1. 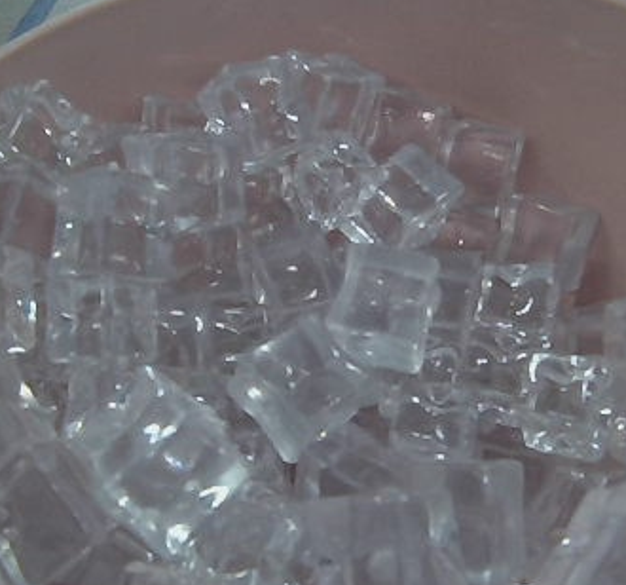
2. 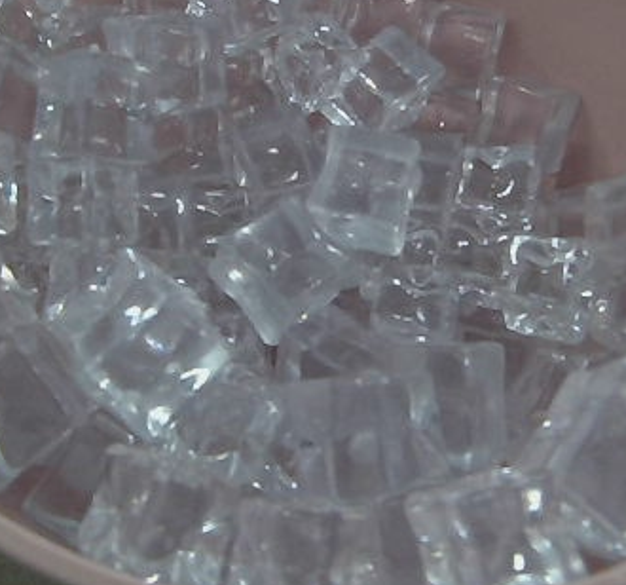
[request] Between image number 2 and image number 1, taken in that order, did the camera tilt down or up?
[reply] Up
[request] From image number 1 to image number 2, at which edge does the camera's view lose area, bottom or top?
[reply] Top
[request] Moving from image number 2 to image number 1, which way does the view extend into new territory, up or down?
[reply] Up
